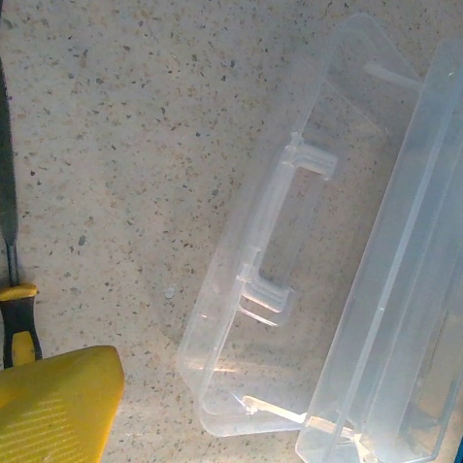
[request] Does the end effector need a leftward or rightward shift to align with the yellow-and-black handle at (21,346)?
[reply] Left
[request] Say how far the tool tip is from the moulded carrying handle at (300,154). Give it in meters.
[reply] 0.22 meters
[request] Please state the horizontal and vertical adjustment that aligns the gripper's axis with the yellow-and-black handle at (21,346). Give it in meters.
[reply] 0.13 meters left, 0.06 meters down
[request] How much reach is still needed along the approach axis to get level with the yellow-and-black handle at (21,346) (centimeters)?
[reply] 7 centimeters
